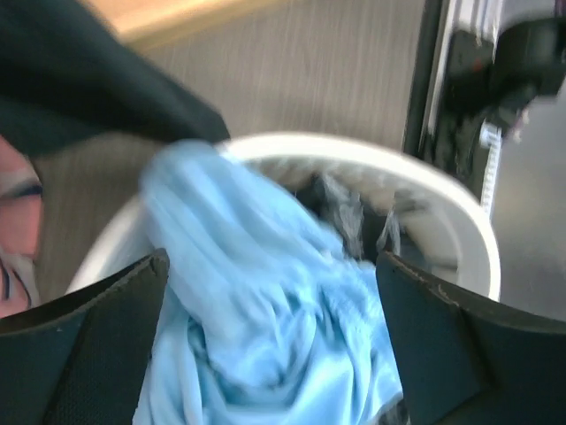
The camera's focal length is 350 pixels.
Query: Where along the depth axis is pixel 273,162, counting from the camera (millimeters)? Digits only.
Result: 264
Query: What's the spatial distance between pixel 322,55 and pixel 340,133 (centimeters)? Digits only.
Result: 10.0
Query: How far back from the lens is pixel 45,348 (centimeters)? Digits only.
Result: 6.8
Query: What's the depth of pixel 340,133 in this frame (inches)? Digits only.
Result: 17.2
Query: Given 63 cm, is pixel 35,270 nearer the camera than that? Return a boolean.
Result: true
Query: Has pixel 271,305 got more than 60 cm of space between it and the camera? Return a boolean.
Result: false
